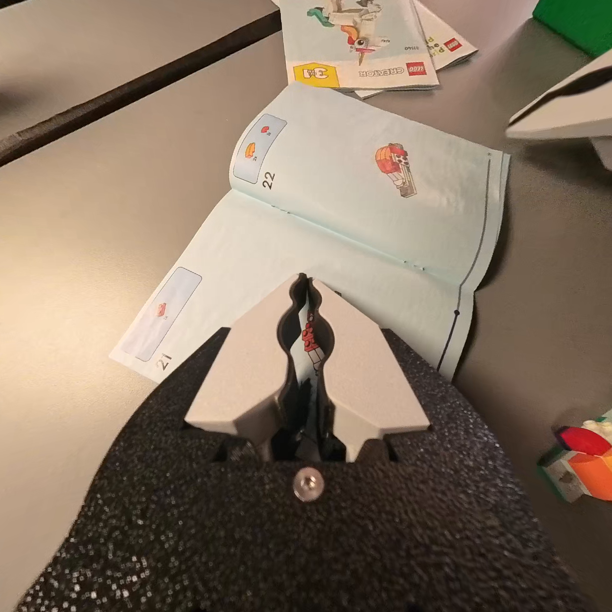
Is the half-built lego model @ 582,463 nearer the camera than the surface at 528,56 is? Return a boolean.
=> True
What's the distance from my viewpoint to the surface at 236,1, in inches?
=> 9.8 in.
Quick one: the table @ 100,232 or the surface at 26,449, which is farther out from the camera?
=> The table @ 100,232.
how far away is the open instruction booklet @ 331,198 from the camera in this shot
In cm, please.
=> 17.0 cm.
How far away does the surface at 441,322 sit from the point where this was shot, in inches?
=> 5.9 in.
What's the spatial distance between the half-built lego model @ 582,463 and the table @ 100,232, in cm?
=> 28.5 cm.
